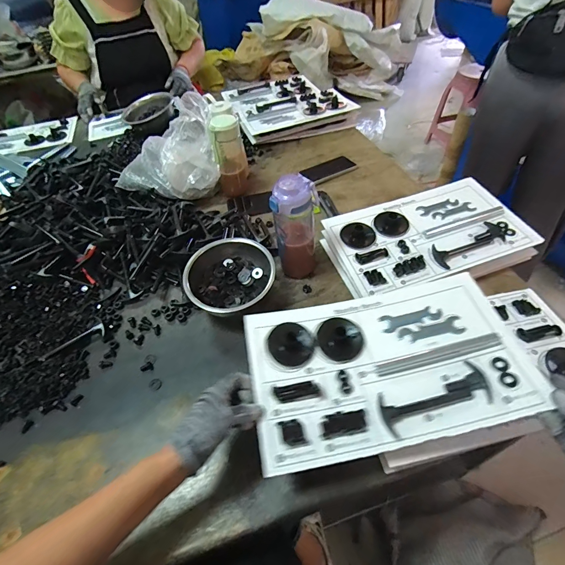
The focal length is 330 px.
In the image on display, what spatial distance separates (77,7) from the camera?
1.29m

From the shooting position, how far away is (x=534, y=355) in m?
0.53

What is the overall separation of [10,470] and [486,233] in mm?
914

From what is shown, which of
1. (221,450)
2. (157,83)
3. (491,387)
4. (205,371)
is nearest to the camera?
(491,387)

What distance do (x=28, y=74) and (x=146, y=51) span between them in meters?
1.32

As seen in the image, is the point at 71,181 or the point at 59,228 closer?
the point at 59,228

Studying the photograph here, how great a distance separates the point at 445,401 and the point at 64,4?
5.913 ft

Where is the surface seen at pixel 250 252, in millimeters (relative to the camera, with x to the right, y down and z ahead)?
(-69, -65, 724)

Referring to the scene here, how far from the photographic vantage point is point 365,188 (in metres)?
0.90

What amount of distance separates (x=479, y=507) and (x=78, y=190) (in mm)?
1390

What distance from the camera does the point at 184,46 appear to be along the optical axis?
58.31 inches

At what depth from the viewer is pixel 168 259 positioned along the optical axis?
28.86 inches

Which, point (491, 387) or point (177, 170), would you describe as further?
point (177, 170)

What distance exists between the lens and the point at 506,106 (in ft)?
2.99

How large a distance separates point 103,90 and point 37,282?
1.14 m

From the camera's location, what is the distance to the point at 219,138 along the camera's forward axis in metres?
0.80

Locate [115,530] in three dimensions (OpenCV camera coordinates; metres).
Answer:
(-0.178, 0.263, 0.355)

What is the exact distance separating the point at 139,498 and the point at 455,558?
85.9 cm

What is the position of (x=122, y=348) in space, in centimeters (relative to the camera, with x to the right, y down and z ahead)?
(-30.4, 12.4, 63.4)

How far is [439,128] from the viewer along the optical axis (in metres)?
2.37

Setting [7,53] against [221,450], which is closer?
[221,450]

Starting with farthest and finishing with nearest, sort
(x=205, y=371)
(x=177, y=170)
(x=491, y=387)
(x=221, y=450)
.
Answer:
(x=177, y=170)
(x=205, y=371)
(x=221, y=450)
(x=491, y=387)

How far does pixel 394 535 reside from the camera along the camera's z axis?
0.90 meters
